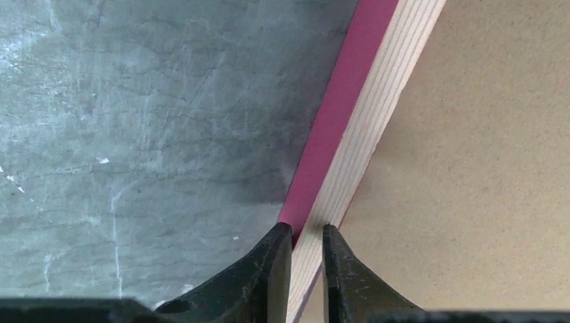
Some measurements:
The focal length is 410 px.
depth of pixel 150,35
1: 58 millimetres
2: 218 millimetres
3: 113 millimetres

3: 113 millimetres

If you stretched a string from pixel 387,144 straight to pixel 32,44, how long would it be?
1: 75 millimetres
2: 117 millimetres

2: 117 millimetres

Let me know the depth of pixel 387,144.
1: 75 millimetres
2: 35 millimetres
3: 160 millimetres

3: 160 millimetres

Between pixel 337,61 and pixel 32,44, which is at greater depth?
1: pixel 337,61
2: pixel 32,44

1: pixel 337,61

